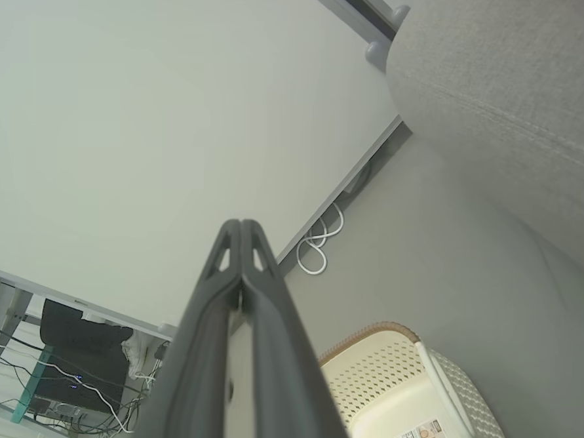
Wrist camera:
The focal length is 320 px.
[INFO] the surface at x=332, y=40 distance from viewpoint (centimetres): 65.9
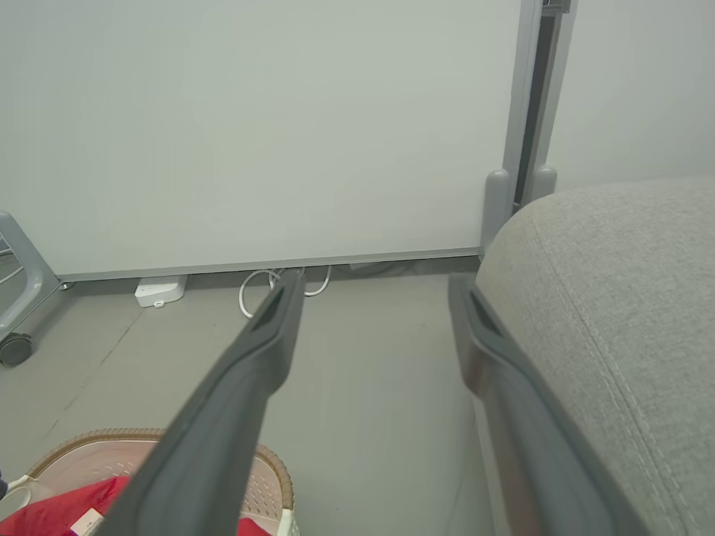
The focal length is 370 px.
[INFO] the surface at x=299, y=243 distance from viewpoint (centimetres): 73.6
